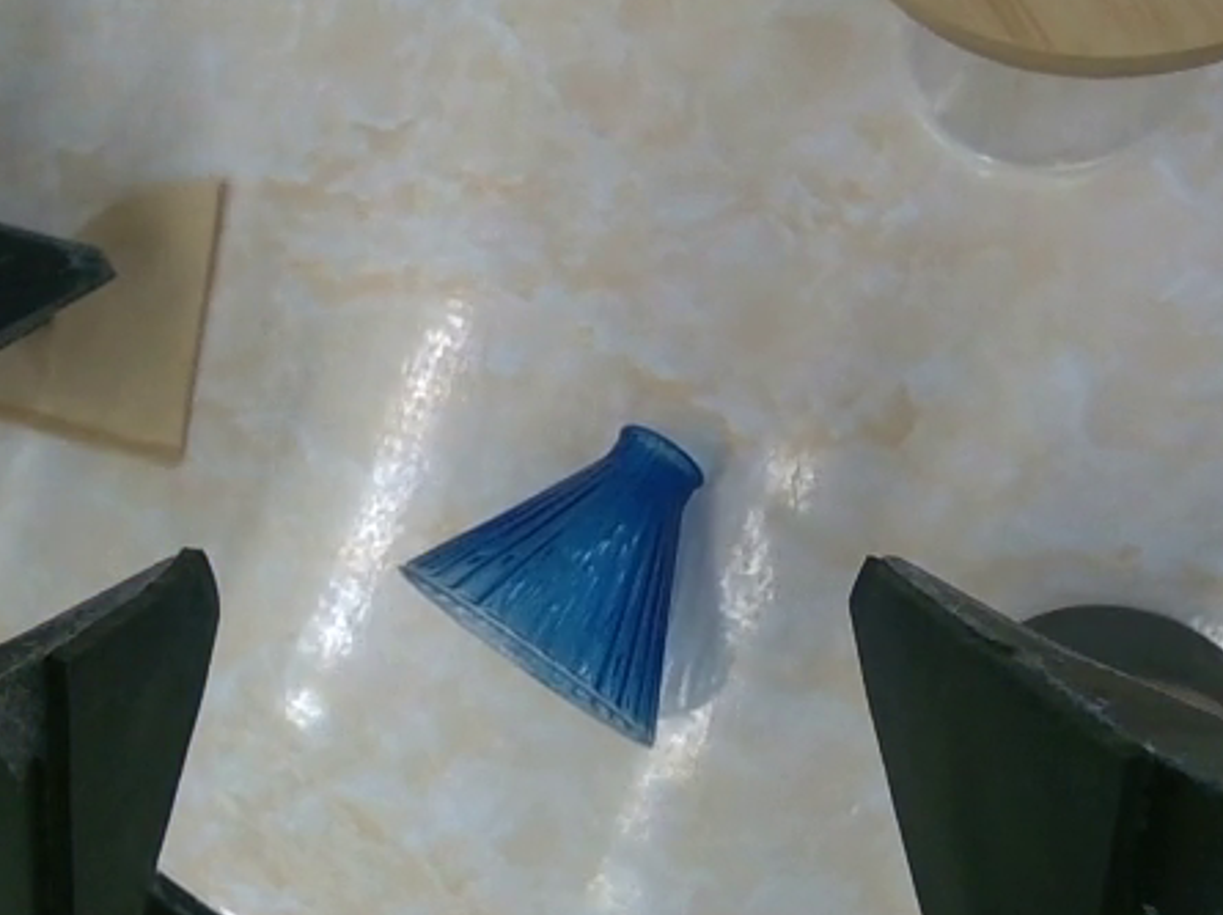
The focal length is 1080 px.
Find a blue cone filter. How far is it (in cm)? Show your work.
Location: (556, 581)
Edge pixels: (520, 663), (676, 447)
Apparent size = sqrt((676 - 520)**2 + (663 - 447)**2) = 266 px
Actual size ~ 8.3 cm
Distance = focal length * actual size / apparent size = 1080 * 8.3 / 266 = 33.7 cm
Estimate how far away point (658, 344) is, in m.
0.369
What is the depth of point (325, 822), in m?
0.406
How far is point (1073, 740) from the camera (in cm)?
8.9
